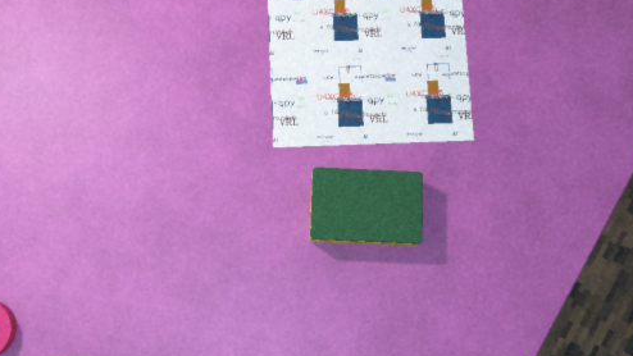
> At what distance from the camera does the sponge at (365, 206) appear?
About 79.0 cm.
> Find the distance between the surface at (317, 231) and the camera.
Around 78.4 cm.
> Does the gap between the lens and the surface at (295, 8) exceed 50 cm?
Yes.
> Depth to the surface at (418, 69), please.
That's 85.4 cm.
> how far away is the surface at (394, 108) from the camera in this shot
About 84.6 cm.
> Depth of the surface at (373, 237) from the viewer?
Around 78.6 cm.
> What depth does the camera see the surface at (495, 182) at?
It's roughly 83.8 cm from the lens.
> What is the depth value of the surface at (21, 328)?
It's 79.1 cm away.
